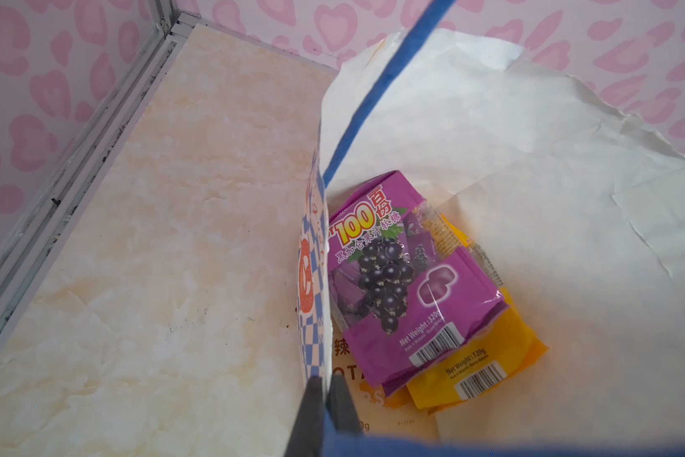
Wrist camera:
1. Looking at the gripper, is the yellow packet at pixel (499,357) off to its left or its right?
Right, I think.
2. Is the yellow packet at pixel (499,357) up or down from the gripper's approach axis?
Shift down.
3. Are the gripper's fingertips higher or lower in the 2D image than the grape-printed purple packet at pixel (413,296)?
The gripper's fingertips are lower in the 2D image.
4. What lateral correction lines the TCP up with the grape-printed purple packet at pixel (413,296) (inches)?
3.0 in right.
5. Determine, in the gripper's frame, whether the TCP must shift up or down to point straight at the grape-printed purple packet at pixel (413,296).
Move down.
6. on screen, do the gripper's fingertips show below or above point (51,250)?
In the frame, the gripper's fingertips are below point (51,250).
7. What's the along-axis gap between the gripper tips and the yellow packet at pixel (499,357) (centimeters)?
I'd say 11.2 cm.
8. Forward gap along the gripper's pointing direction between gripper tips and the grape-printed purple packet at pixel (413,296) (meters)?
About 0.125 m.
